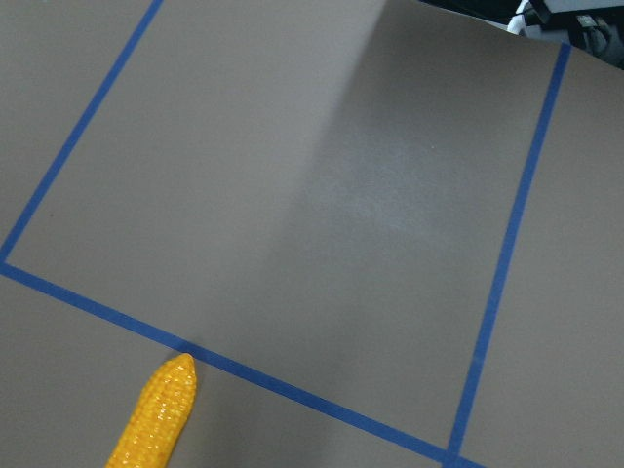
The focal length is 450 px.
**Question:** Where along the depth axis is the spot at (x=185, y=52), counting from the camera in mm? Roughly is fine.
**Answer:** 445

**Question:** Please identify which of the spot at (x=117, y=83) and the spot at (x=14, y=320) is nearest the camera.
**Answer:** spot at (x=14, y=320)

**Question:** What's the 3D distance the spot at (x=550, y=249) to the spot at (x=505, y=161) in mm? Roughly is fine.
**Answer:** 90

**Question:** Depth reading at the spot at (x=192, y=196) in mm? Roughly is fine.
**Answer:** 404

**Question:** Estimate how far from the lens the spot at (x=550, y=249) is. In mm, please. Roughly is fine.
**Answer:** 399

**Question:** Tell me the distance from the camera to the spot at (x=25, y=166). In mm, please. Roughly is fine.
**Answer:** 408

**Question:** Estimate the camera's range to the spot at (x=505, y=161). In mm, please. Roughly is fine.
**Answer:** 422

